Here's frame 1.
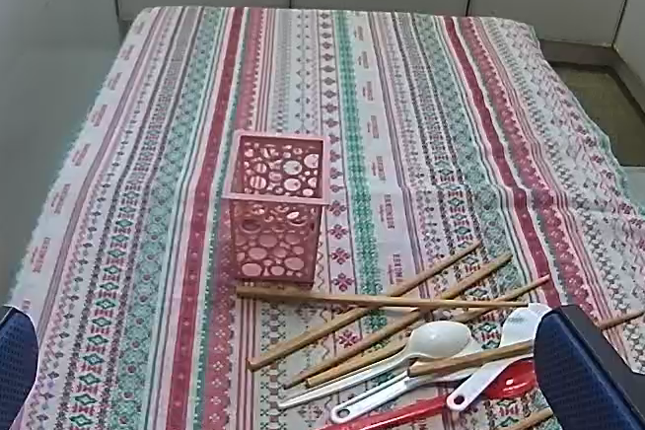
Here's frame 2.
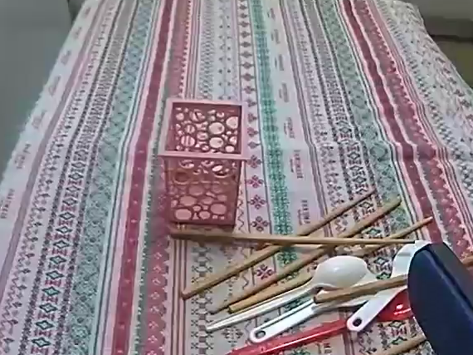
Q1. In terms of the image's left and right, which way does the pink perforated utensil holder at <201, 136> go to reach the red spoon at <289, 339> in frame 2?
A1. right

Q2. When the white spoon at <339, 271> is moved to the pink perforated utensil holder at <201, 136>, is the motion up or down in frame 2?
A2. up

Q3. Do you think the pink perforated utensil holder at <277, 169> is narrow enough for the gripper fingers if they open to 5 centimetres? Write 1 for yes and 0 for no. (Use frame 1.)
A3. 0

